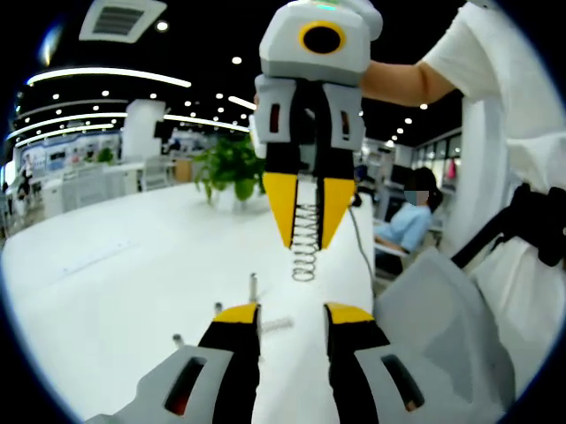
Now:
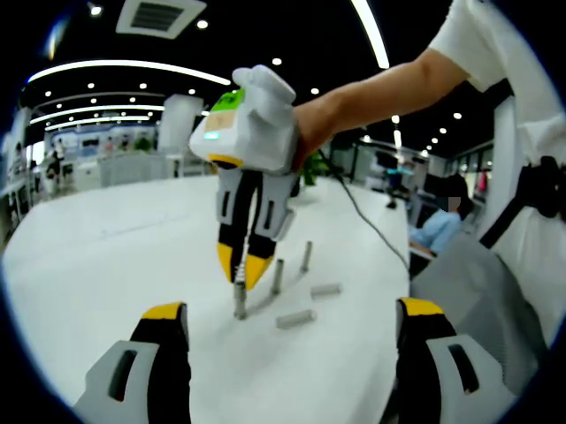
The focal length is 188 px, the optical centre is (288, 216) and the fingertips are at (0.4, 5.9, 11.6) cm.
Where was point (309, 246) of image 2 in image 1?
[254, 279]
